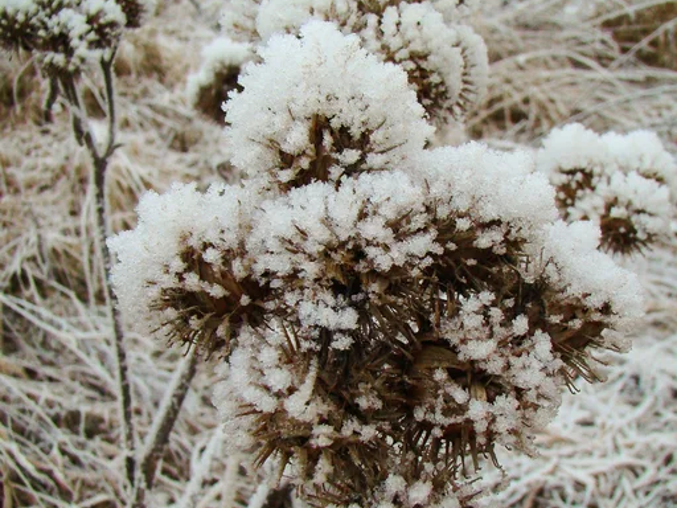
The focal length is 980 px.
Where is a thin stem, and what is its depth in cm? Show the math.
Pixel: (103, 232)
Opposite edges: (103, 57), (131, 486)
Span in the image = sqrt((131 - 103)**2 + (486 - 57)**2) = 430 px
Real span ~ 10.3 cm
Depth = focal length * real span / span in the image = 980 * 10.3 / 430 = 23.5 cm
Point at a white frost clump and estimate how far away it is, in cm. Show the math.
Pixel: (321, 110)
Opposite edges: (226, 110), (422, 110)
Span in the image = 422 - 226 = 196 px
Real span ~ 2.9 cm
Depth = focal length * real span / span in the image = 980 * 2.9 / 196 = 14.5 cm
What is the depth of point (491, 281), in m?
0.154
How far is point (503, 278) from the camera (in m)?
0.151
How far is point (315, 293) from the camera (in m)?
0.143
